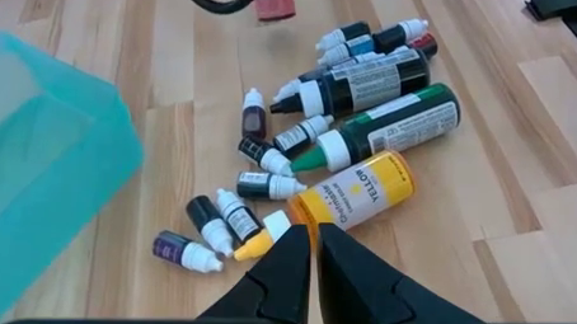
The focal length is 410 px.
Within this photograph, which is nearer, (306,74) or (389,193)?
(389,193)

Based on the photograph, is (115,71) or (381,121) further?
(115,71)

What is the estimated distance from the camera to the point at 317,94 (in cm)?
30.9

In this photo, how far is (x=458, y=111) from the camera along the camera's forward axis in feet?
0.924

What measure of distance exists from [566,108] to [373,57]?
0.144 meters

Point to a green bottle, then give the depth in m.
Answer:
[392,127], 0.276 m

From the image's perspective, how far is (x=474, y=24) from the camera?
0.363m

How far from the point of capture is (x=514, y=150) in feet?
0.946

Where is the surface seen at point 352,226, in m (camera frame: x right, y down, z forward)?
(0.042, 0.043, 0.273)

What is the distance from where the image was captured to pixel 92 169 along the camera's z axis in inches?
11.40

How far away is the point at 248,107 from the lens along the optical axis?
32.5 centimetres

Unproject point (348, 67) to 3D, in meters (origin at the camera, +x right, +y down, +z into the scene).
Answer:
(0.045, -0.070, 0.311)

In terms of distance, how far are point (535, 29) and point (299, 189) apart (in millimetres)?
247

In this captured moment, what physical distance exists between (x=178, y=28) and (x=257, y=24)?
84 millimetres

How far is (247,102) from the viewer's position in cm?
33.0

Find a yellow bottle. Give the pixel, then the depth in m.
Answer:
(357, 189), 0.252 m

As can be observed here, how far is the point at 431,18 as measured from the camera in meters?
0.376

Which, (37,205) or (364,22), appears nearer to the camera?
(37,205)

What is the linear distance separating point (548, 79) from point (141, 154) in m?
0.321
